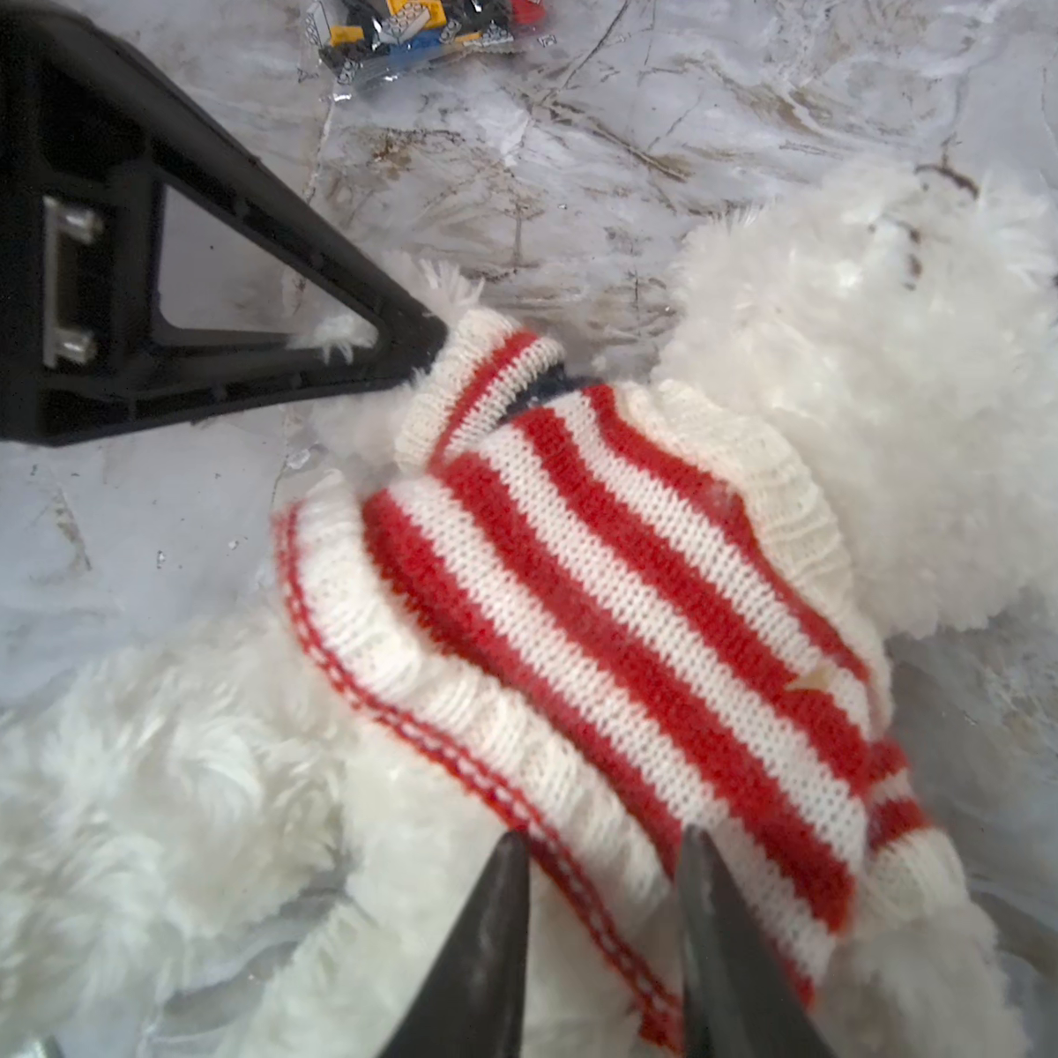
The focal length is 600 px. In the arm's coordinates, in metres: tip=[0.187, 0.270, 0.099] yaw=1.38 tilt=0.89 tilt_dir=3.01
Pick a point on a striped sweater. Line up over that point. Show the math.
Striped sweater: pixel (578, 607)
Spot straight below the gripper: (597, 861)
Error right in the image ≈ -0.002 m
Error up in the image ≈ 0.037 m
Image right, in the arm's axes = (cos(yaw), sin(yaw)) = (cos(1.38), sin(1.38)) = (0.190, 0.982)
Image up, in the arm's axes = (-sin(yaw), cos(yaw)) = (-0.982, 0.190)
Move = error right × image right + error up × image up = -0.002 × (0.190, 0.982) + 0.037 × (-0.982, 0.190) = (-0.037, 0.005) m
Goal = tip + move = (0.187, 0.270) + (-0.037, 0.005) = (0.150, 0.275) m
Length of the move = √((-0.037)² + 0.005²) = 0.037 m
Already lined up (within 0.02 m)? 0.037 ≥ 0.02, so no
